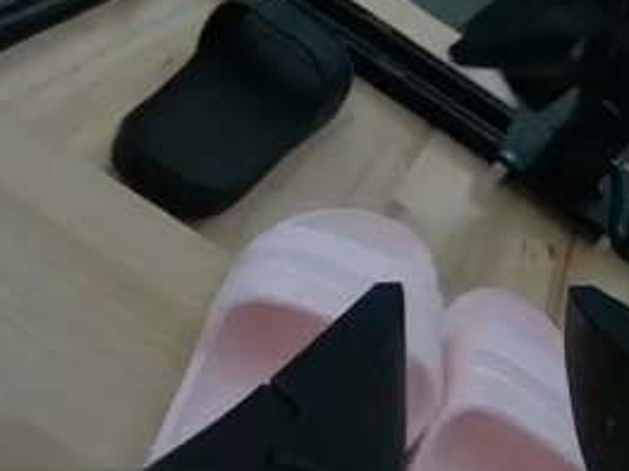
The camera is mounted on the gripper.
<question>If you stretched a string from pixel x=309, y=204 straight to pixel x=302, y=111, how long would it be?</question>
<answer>Roughly 6.8 centimetres in a straight line.</answer>
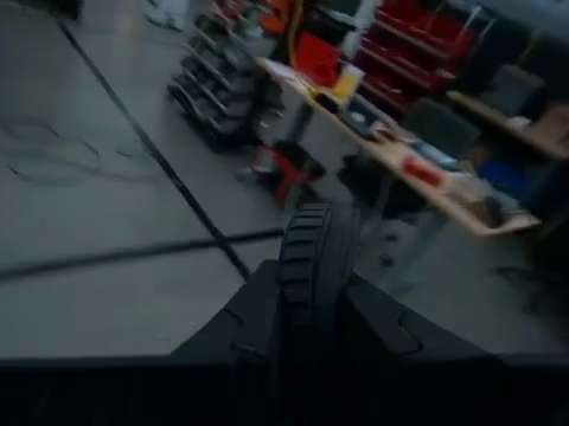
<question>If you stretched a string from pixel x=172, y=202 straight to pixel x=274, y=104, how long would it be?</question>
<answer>Roughly 133.8 centimetres in a straight line.</answer>
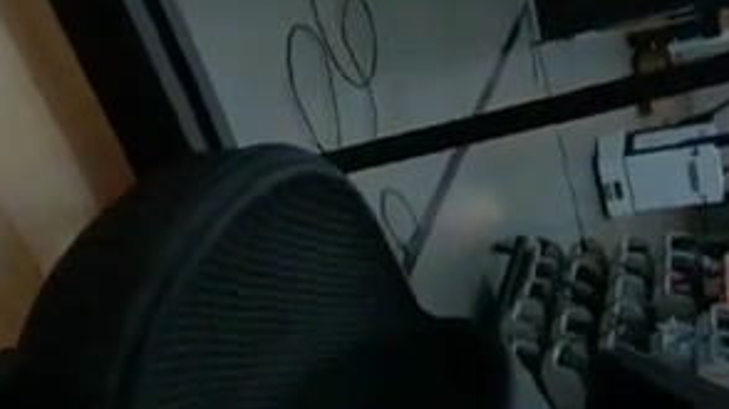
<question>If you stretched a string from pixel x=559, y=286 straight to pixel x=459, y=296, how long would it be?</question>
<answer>Roughly 40.0 centimetres in a straight line.</answer>
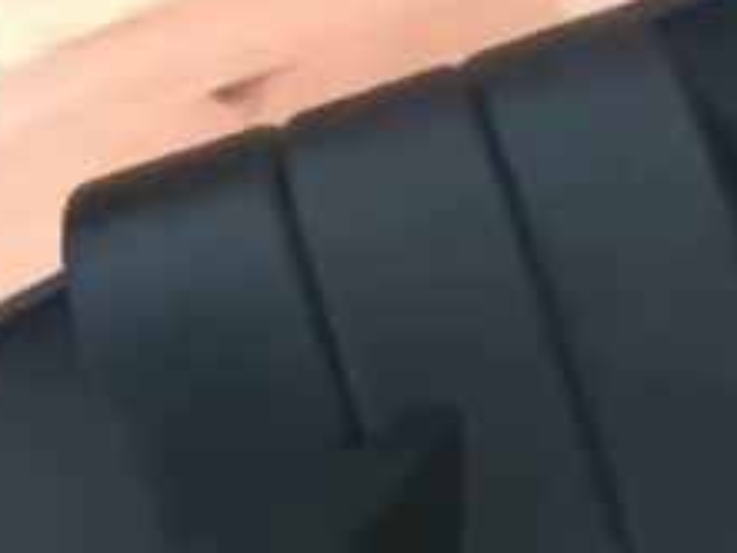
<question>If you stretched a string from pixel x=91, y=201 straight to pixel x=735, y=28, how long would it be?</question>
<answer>Roughly 9.0 centimetres in a straight line.</answer>
